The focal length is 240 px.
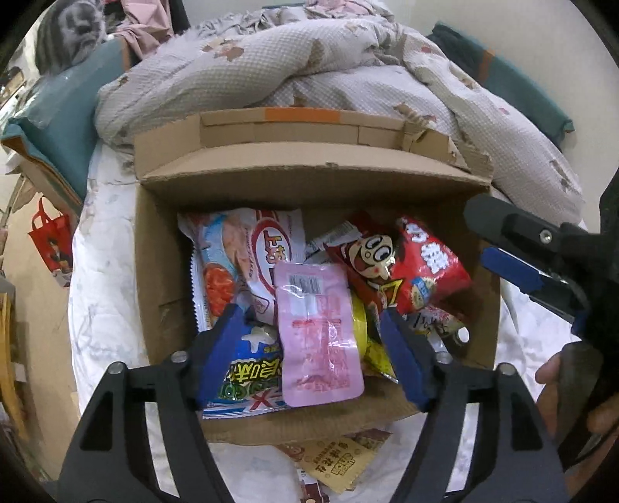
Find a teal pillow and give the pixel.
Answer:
(65, 123)

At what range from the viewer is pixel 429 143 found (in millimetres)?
250

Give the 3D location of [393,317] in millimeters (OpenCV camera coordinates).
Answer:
(38, 32, 101)

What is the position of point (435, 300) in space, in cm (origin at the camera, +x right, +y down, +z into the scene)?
(9.3, 3.9, 15.8)

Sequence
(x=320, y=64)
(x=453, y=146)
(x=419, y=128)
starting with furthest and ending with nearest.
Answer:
(x=320, y=64) → (x=419, y=128) → (x=453, y=146)

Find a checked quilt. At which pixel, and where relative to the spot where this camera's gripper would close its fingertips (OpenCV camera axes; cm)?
(310, 70), offset (-0.1, -33.5, 19.1)

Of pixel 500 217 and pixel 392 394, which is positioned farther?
pixel 392 394

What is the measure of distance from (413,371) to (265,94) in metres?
0.387

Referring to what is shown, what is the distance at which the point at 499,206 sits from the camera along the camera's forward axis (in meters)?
0.073

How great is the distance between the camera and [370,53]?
1.270 ft

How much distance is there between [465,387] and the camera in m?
0.055

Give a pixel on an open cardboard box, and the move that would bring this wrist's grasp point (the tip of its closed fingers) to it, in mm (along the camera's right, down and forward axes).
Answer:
(310, 181), offset (0, -80, 28)

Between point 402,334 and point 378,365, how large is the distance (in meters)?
0.099

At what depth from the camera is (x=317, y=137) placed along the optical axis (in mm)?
288

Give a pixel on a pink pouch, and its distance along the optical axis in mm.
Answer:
[317, 332], 163 mm

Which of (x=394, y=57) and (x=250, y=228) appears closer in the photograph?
(x=250, y=228)

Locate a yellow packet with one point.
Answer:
[336, 463]

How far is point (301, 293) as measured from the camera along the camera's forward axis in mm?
175

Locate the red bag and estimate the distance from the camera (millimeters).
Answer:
(403,267), 156 millimeters

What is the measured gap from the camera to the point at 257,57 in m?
0.244

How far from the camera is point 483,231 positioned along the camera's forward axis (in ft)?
0.254

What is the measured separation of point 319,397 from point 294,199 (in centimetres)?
15.6

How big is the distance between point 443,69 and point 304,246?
51.1 cm
